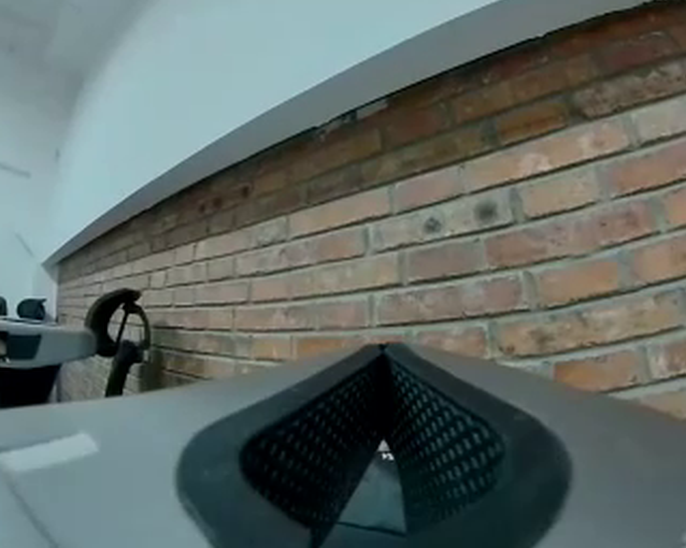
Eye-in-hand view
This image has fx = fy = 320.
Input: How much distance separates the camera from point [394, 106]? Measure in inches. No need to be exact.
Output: 20
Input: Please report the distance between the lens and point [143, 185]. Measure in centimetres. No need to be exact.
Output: 80
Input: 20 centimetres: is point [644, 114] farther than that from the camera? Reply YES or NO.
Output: YES
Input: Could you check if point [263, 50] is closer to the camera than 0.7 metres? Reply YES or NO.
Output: YES
